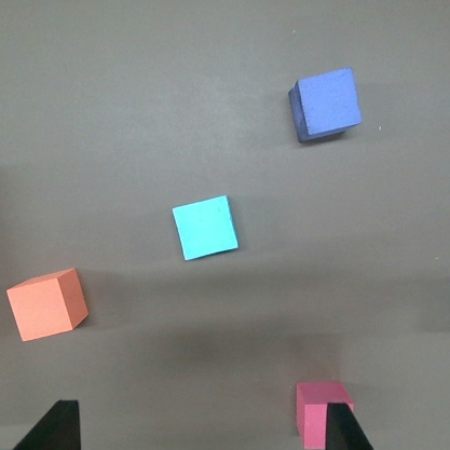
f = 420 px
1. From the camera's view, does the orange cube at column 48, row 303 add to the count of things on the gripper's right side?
No.
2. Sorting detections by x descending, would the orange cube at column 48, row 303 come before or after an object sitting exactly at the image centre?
After.
